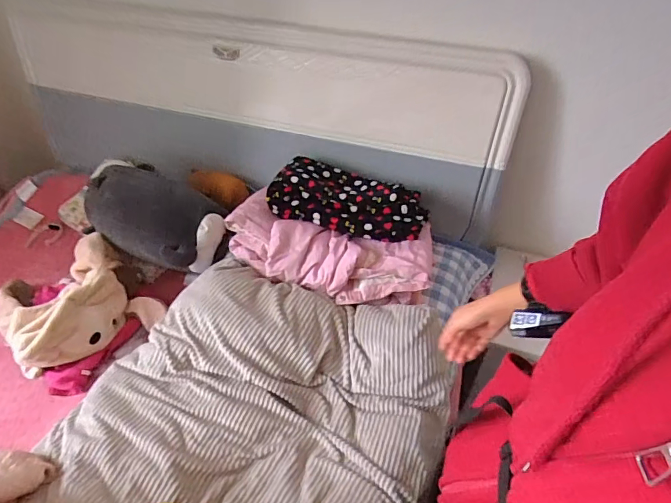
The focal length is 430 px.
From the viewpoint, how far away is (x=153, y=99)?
4.031 ft

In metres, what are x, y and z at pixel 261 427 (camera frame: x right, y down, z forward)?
(-0.148, 0.353, 0.864)

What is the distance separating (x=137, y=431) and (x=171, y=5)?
3.522 feet

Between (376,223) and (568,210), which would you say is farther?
(568,210)

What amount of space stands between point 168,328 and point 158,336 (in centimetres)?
3.1

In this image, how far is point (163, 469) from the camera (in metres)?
0.790

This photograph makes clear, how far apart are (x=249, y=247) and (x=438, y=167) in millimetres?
610

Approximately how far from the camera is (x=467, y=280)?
3.769ft

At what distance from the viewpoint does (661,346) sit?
21.0cm

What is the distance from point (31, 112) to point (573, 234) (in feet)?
5.670

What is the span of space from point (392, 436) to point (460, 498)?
1.356 feet

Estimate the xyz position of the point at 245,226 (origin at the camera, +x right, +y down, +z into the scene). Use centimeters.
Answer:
(-22.2, -6.1, 106.6)

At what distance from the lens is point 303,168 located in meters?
1.086

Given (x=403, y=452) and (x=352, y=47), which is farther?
(x=352, y=47)

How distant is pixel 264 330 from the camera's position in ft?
2.981

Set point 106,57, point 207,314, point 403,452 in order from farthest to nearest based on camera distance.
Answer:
1. point 106,57
2. point 207,314
3. point 403,452

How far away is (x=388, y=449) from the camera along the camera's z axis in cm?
83.7

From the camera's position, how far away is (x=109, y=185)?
1.057m

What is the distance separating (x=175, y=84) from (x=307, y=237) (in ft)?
1.945

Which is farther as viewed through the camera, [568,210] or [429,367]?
[568,210]

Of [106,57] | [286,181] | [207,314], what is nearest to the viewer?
[207,314]

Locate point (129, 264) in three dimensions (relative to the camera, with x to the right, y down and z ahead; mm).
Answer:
(-556, 35, 1166)

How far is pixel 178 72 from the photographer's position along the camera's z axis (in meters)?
1.162
